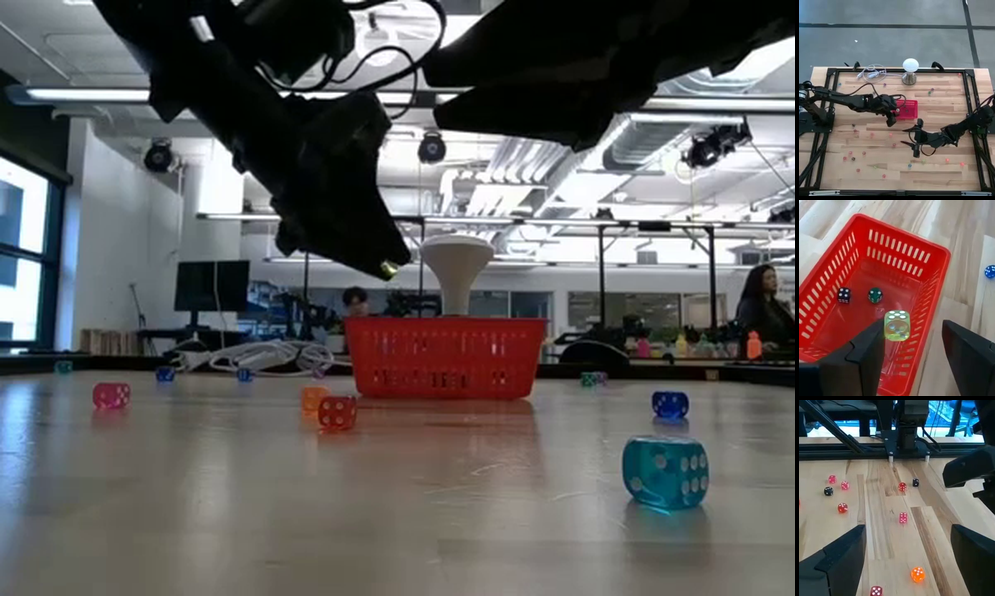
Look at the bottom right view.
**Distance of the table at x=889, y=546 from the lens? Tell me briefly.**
Around 29.3 cm.

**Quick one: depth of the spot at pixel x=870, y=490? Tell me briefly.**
Roughly 41.0 cm.

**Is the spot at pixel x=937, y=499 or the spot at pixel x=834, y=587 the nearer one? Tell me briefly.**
Looks like the spot at pixel x=834, y=587.

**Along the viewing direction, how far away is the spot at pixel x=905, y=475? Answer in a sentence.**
The camera is 47.4 cm from the spot at pixel x=905, y=475.

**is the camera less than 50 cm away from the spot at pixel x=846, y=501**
yes

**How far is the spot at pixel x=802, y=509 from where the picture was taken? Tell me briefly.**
Close to 34.7 cm.

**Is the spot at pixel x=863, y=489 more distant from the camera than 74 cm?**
no

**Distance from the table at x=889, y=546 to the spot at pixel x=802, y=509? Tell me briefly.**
Close to 18.2 cm.

